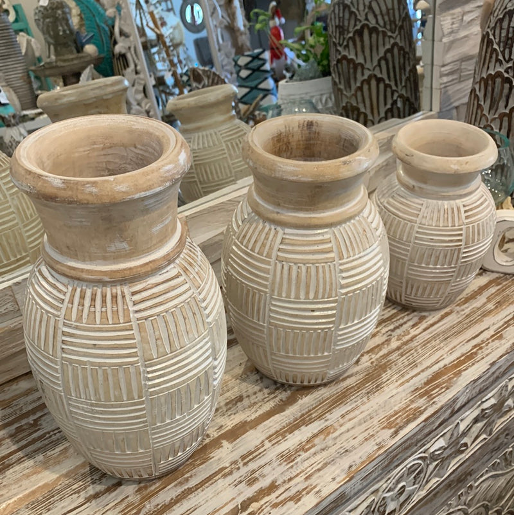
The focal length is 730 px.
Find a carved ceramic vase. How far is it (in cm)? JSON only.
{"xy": [119, 294], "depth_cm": 75.6}
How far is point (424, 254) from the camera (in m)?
1.037
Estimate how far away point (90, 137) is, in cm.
79.9
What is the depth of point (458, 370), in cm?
104.2
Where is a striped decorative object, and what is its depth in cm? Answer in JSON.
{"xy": [306, 249], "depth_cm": 86.8}
